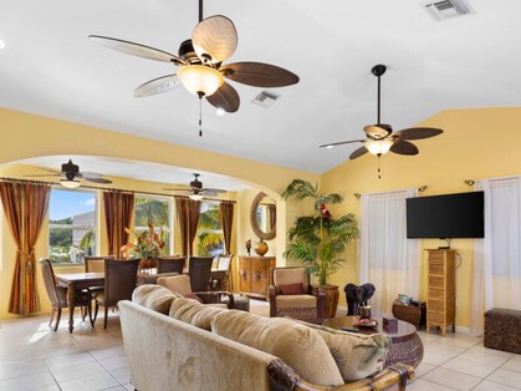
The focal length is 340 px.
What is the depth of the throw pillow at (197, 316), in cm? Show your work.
Edges: (173, 300), (221, 312)
True span ≈ 31.1 cm
Span in pixels = √((221 - 173)² + (312 - 300)²) = 49 px
Distance = focal length · true span / span in pixels = 340 · 31.1 / 49 = 215.8 cm
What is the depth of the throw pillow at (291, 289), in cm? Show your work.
Edges: (279, 290), (303, 288)
True span ≈ 38.7 cm
Span in pixels = √((303 - 279)² + (290 - 288)²) = 24 px
Distance = focal length · true span / span in pixels = 340 · 38.7 / 24 = 548.3 cm
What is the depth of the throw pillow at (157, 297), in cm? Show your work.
Edges: (134, 290), (171, 305)
True span ≈ 30.9 cm
Span in pixels = √((171 - 134)² + (305 - 290)²) = 40 px
Distance = focal length · true span / span in pixels = 340 · 30.9 / 40 = 262.6 cm
